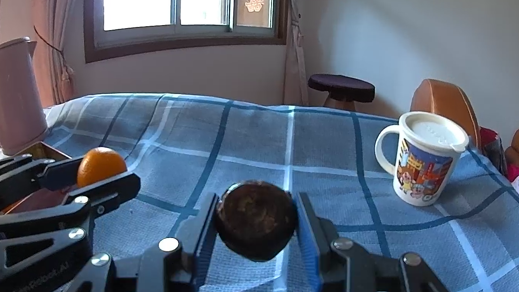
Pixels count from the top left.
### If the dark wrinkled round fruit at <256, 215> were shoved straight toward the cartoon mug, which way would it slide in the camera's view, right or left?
Right.

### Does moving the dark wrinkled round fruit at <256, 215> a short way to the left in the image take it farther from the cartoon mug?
Yes.

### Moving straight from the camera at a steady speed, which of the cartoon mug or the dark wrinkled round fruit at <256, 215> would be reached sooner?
The dark wrinkled round fruit.

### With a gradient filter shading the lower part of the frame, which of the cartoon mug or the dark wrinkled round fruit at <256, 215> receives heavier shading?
The dark wrinkled round fruit.

